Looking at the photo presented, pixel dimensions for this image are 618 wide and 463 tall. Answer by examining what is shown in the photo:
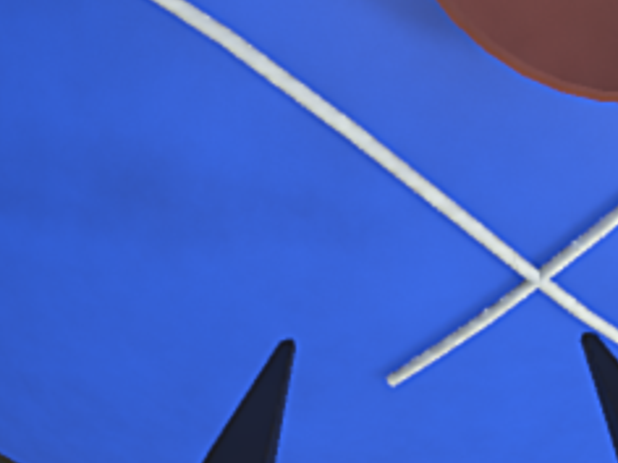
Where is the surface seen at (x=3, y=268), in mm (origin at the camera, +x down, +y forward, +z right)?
(21, 221, -141)

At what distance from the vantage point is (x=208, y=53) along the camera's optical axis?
0.498ft

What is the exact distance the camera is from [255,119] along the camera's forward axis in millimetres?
161

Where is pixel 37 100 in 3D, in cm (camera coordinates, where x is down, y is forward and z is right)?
(-4.2, 17.0, -9.8)

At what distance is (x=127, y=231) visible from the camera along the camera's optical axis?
195 mm

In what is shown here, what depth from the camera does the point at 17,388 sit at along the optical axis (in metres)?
0.279

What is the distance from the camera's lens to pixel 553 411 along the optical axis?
22.4 centimetres

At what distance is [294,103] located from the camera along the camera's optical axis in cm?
15.7

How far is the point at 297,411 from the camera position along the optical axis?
241mm

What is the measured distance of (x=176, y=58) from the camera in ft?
0.506

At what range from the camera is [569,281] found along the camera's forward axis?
18.0cm
